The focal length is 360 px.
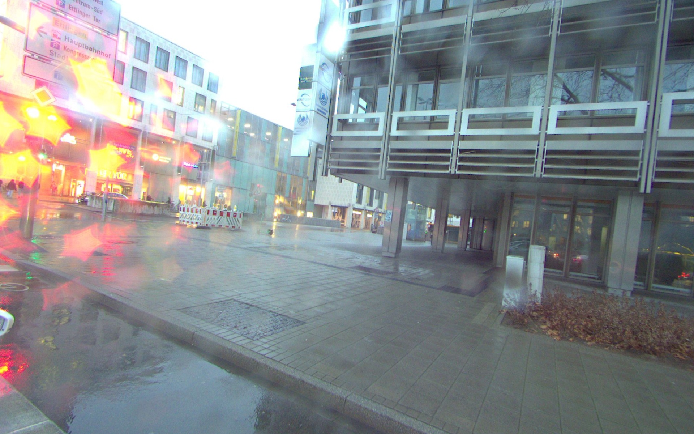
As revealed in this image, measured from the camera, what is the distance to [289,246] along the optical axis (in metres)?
14.2

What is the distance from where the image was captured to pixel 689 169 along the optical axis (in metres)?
8.96

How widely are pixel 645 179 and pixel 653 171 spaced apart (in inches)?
10.0

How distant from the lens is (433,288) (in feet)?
28.1

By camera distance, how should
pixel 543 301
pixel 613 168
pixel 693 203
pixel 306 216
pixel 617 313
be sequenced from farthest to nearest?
1. pixel 306 216
2. pixel 693 203
3. pixel 613 168
4. pixel 543 301
5. pixel 617 313

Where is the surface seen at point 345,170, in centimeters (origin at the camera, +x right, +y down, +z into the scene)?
(-13, -224, 1483)

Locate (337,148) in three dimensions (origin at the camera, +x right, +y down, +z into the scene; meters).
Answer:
(-0.46, -2.97, 14.11)

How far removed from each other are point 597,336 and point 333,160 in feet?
33.4

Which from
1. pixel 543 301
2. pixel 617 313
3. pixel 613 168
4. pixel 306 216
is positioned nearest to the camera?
pixel 617 313

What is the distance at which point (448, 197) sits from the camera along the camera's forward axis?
763 inches

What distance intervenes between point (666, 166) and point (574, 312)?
6.77 metres

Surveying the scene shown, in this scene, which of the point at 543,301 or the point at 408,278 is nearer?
the point at 543,301

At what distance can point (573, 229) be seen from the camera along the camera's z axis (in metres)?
13.6

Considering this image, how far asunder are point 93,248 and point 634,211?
49.4ft

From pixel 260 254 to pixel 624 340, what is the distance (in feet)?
29.0

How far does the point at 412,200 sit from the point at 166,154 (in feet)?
133

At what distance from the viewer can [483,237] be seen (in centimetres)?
3420

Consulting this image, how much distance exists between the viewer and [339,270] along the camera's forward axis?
9469mm

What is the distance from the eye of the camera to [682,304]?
10.2m

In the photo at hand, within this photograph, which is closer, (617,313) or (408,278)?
(617,313)

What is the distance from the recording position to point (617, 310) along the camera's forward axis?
623 cm

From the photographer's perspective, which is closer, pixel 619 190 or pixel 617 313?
pixel 617 313

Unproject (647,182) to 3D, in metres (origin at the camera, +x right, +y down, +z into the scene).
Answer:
(7.78, -1.11, 9.26)
